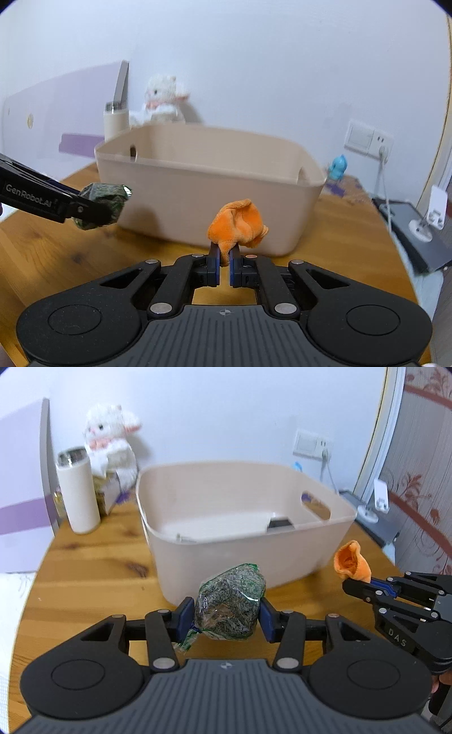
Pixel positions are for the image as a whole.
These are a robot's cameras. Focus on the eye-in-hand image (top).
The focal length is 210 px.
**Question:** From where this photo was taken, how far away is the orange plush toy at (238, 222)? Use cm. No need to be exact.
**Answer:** Its depth is about 14 cm.

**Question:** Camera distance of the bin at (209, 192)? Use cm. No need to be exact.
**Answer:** It's 21 cm away.

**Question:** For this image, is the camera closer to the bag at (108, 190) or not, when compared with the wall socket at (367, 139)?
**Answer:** yes

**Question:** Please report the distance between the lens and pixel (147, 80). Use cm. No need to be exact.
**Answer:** Roughly 64 cm.

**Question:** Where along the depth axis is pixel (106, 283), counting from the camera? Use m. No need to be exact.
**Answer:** Pixel (106, 283) sits about 0.07 m away.

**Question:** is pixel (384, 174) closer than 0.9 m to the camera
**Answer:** yes

